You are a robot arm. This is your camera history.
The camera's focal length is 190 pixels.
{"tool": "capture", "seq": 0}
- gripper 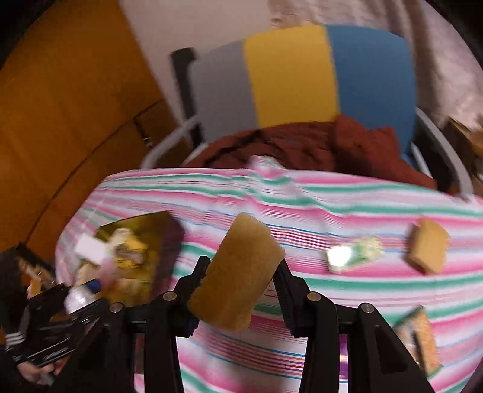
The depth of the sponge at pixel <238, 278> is 76 millimetres.
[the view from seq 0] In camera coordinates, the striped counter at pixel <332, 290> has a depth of 200 millimetres.
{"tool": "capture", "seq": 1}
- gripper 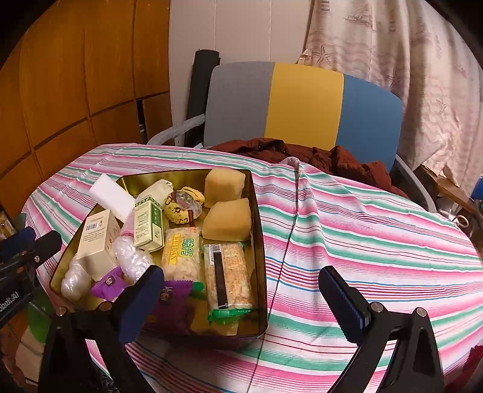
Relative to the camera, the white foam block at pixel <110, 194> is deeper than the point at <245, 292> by 83 millimetres.
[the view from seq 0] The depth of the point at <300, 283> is 85 millimetres.
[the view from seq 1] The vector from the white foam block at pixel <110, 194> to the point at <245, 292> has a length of 273 millimetres.
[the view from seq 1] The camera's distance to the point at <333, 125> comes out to 781 millimetres.
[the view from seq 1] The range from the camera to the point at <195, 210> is 294 millimetres.
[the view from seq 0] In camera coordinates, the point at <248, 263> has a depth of 79 millimetres.
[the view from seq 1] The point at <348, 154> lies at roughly 670 millimetres from the camera.
